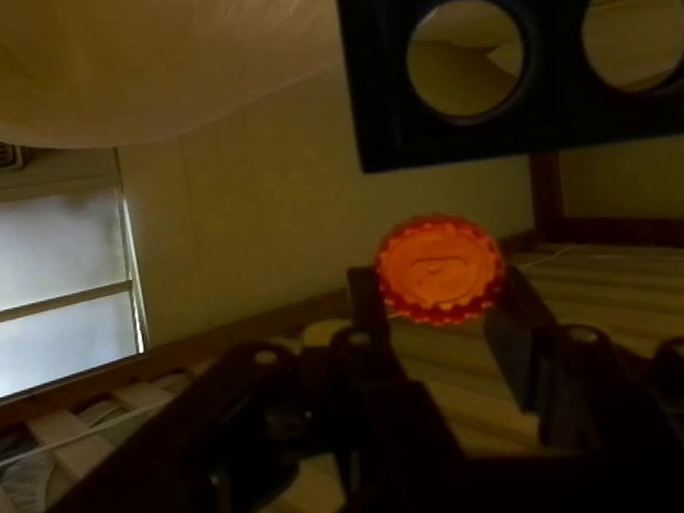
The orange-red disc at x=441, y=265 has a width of 3.0 centimeters.
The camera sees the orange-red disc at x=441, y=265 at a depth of 15.0 centimeters.
